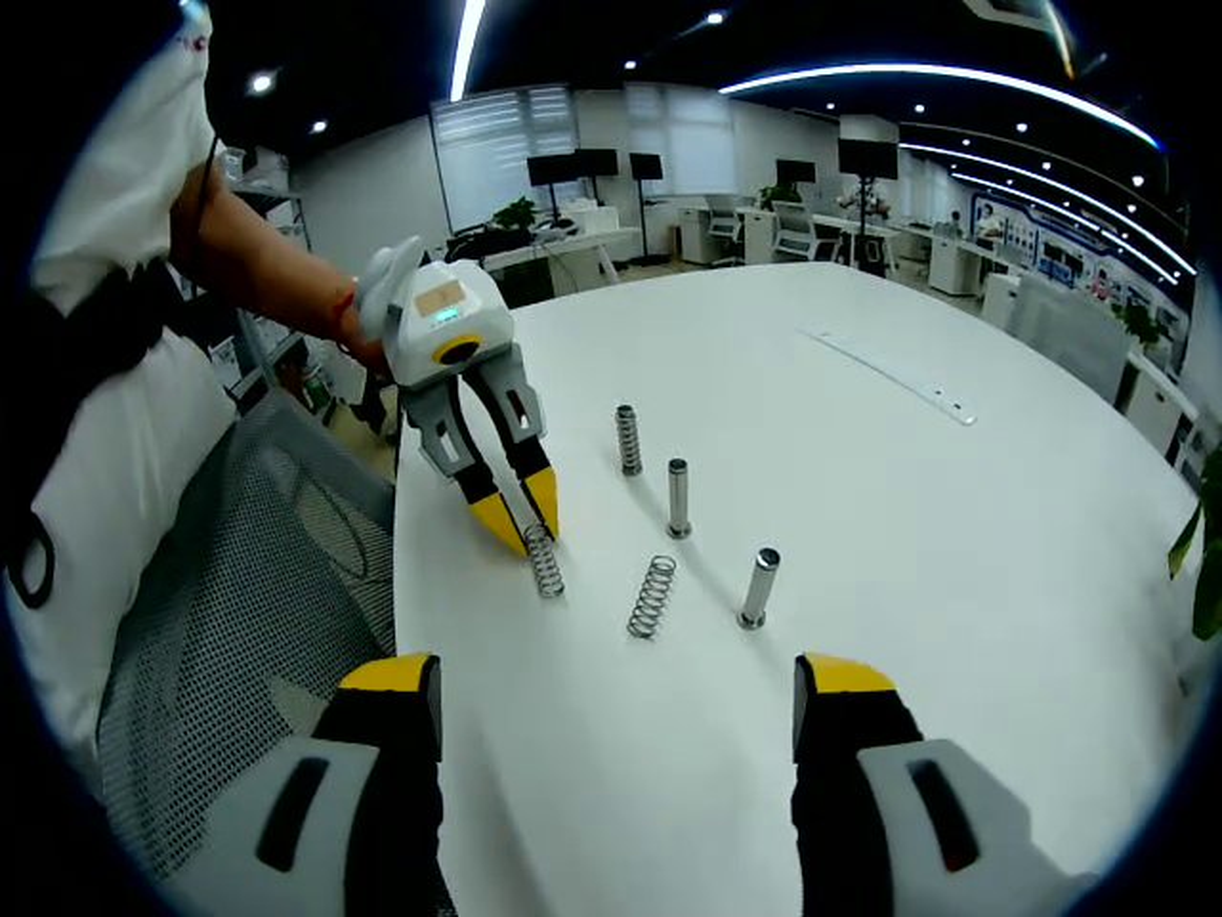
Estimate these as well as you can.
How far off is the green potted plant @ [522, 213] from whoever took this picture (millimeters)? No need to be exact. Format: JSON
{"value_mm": 2593}

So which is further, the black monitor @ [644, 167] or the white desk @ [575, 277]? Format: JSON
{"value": "black monitor"}

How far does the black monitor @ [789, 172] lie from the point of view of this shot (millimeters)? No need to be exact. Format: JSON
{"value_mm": 4119}

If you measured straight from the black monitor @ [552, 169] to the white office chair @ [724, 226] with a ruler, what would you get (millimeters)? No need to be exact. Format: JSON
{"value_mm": 2003}

